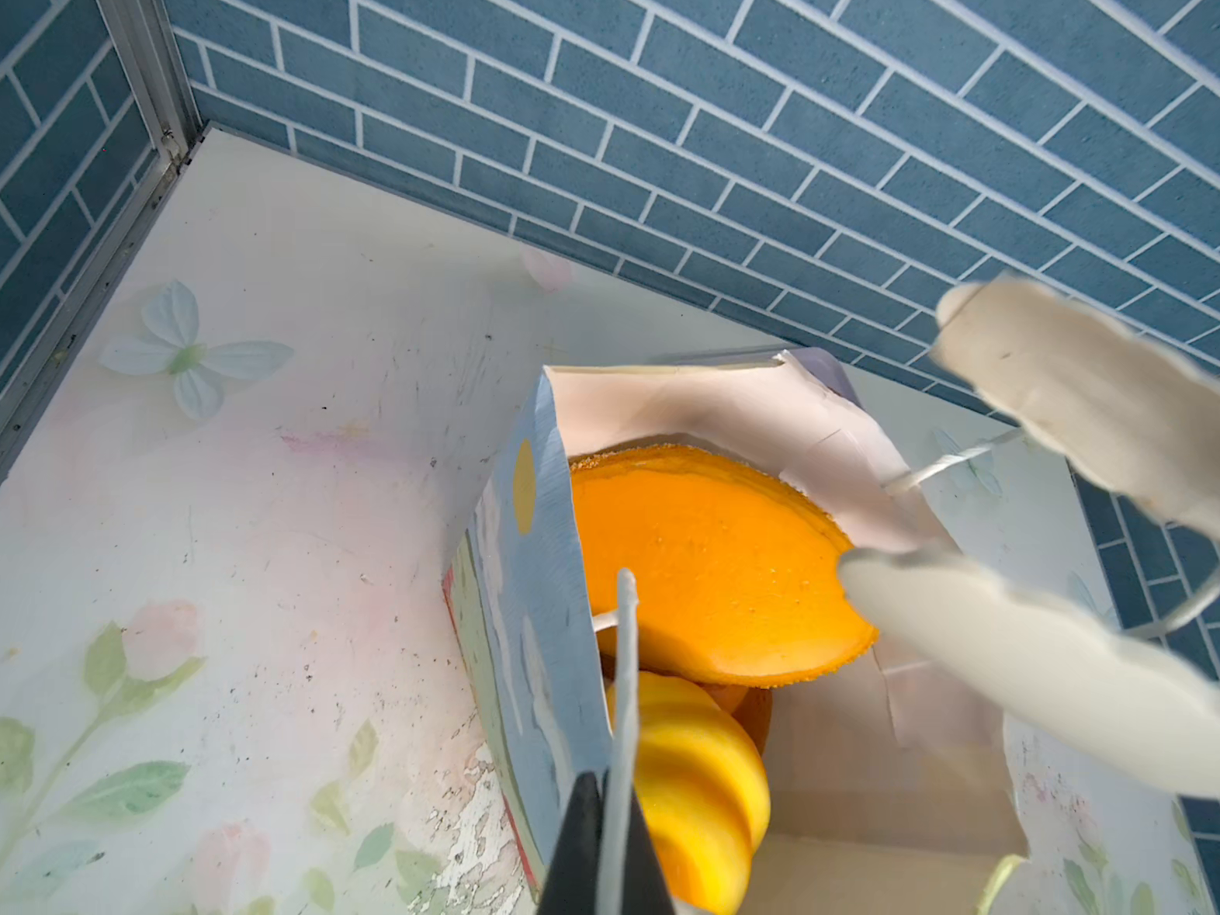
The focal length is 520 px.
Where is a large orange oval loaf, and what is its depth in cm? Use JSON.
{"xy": [729, 548], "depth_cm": 21.0}
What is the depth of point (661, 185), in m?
0.513
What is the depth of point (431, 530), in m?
0.407
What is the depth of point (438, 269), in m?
0.502
